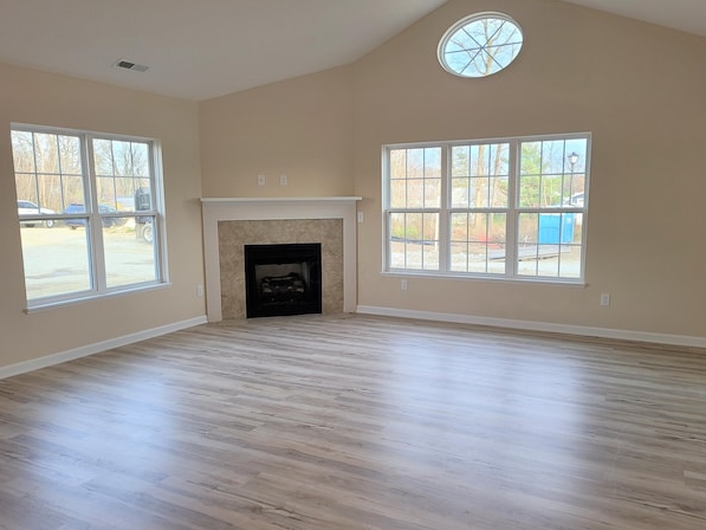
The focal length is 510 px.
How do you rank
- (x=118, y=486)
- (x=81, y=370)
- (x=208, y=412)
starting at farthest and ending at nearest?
1. (x=81, y=370)
2. (x=208, y=412)
3. (x=118, y=486)

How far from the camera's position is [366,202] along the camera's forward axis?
19.7 feet

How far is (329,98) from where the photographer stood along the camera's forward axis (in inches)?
231

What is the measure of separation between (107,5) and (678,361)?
5.14 m

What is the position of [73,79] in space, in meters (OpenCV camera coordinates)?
(-2.39, -1.58, 4.44)

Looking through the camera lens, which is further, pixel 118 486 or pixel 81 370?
pixel 81 370

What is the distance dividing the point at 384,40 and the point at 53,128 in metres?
3.37

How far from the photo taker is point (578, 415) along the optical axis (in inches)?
126

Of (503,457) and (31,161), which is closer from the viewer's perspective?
(503,457)

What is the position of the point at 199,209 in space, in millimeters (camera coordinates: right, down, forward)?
(-1720, -614, 5767)

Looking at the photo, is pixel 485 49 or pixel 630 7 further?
pixel 485 49

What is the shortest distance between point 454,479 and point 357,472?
1.58ft

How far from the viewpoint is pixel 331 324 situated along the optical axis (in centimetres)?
565

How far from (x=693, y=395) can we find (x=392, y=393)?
6.86ft

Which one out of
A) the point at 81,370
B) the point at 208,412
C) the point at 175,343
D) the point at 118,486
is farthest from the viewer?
the point at 175,343

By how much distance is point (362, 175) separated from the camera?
599cm

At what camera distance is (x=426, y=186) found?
5.77m

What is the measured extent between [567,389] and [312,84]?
418cm

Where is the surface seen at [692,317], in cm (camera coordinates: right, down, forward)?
(311, 48, 462)

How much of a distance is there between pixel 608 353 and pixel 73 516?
414 cm

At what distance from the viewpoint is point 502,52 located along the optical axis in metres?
5.14

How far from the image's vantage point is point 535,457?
8.81ft

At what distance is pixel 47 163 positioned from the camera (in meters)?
4.38
